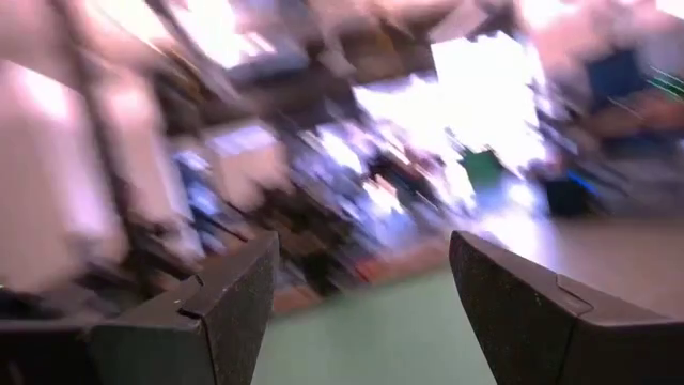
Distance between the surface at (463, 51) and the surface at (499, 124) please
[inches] Around 33 in
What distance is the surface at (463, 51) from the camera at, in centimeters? Around 361 cm
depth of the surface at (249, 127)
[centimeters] Around 352 cm
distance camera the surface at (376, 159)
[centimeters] Around 364 cm
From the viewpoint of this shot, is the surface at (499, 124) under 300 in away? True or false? True
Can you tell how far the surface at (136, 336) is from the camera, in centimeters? Around 4 cm
